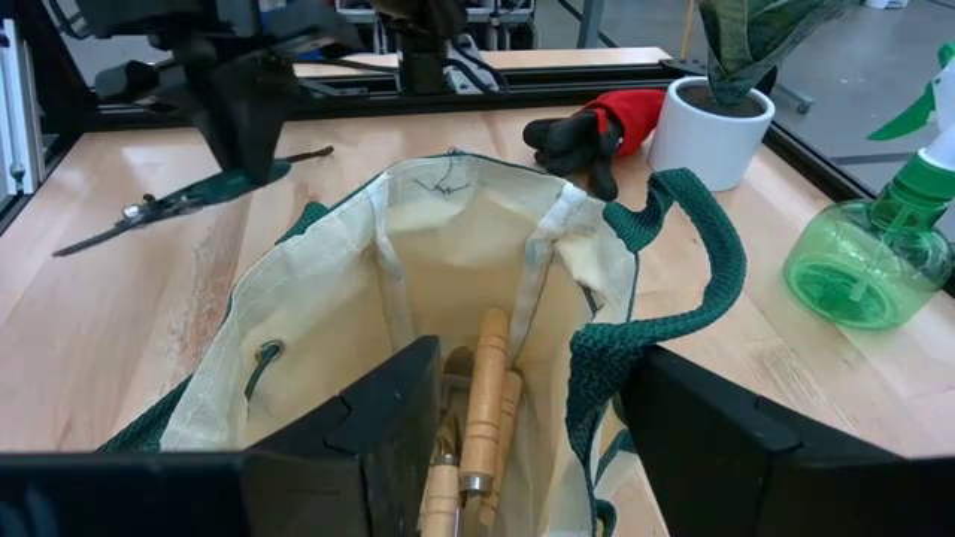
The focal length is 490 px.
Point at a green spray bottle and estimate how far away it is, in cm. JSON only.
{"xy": [867, 267], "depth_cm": 32.2}
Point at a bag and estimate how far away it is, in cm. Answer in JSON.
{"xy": [469, 233], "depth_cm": 21.6}
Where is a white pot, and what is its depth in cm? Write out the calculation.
Location: (708, 142)
Opposite edges: (660, 118), (756, 147)
Apparent size = sqrt((756 - 660)**2 + (147 - 118)**2) = 100 px
Physical size ~ 8.9 cm
Depth = focal length * physical size / apparent size = 490 * 8.9 / 100 = 43.6 cm
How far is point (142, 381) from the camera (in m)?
0.291
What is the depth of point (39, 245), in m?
0.374
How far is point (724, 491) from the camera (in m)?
0.067
